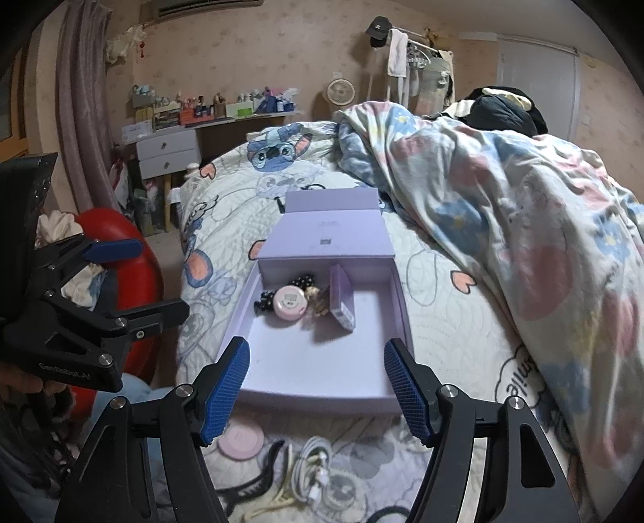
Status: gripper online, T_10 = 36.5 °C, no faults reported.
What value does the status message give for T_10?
The status message gives T_10 as 36.5 °C.
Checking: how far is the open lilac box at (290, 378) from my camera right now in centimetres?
approximately 29.1 cm
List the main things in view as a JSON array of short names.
["open lilac box", "bed", "bedspread", "duvet", "pink round cases", "white cable", "fan", "clothes rack", "black cap", "desk", "curtain", "red chair", "robot grippers"]
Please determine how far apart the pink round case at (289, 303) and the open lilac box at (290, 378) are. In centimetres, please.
approximately 11.0 cm
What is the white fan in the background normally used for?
Moving air to cool people
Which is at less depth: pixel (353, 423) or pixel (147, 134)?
pixel (353, 423)
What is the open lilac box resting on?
The open lilac box is resting on the bed.
